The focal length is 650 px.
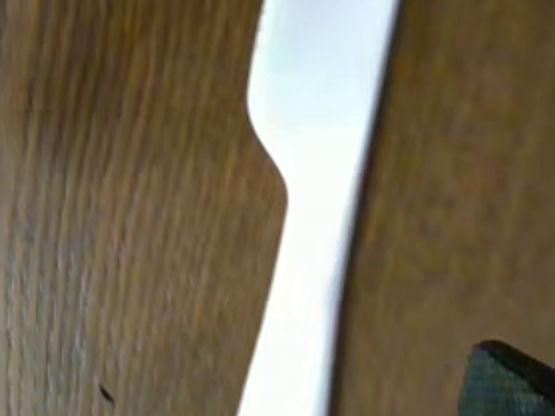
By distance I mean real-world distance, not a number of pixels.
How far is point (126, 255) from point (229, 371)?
0.036m

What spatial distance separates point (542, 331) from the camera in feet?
0.502

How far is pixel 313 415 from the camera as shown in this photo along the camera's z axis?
0.152 m

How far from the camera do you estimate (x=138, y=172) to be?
11.9 cm

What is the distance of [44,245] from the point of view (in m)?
0.122

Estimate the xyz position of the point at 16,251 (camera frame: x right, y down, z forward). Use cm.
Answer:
(-5.1, 0.9, 12.1)

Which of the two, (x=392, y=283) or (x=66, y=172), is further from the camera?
(x=392, y=283)

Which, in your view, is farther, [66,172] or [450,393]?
[450,393]

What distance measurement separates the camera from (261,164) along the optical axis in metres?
0.123

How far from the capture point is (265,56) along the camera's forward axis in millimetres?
114

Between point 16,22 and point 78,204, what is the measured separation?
0.117 feet

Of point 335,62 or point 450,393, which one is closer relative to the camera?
point 335,62

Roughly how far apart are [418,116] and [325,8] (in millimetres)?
28

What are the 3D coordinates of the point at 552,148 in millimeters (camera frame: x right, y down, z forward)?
(51, -12, 133)

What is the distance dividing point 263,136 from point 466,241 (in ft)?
0.158

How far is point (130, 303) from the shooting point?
5.18 inches

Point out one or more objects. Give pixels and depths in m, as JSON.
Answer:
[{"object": "knife", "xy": [339, 50], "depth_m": 0.116}]

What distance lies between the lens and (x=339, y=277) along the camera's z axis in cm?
13.8
